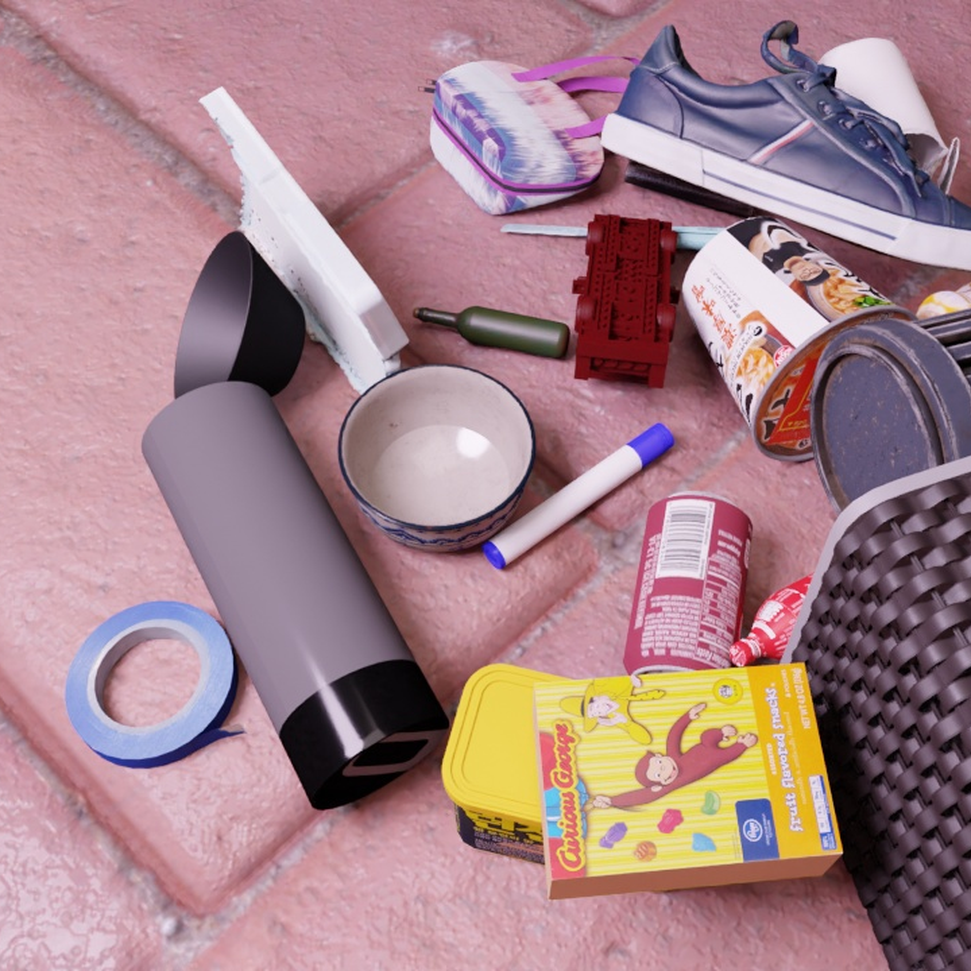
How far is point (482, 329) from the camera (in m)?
0.81
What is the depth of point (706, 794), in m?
0.54
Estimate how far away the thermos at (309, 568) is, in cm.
69.2
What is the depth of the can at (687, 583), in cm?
71.3
